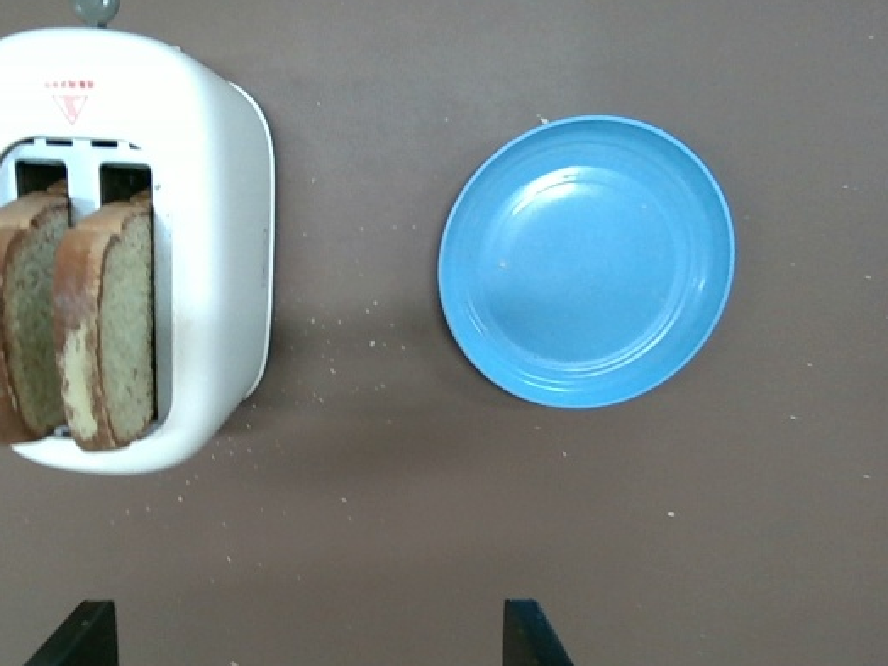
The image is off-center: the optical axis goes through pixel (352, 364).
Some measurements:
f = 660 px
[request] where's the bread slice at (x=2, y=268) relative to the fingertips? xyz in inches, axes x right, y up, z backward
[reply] (-5.0, 3.9, -3.6)
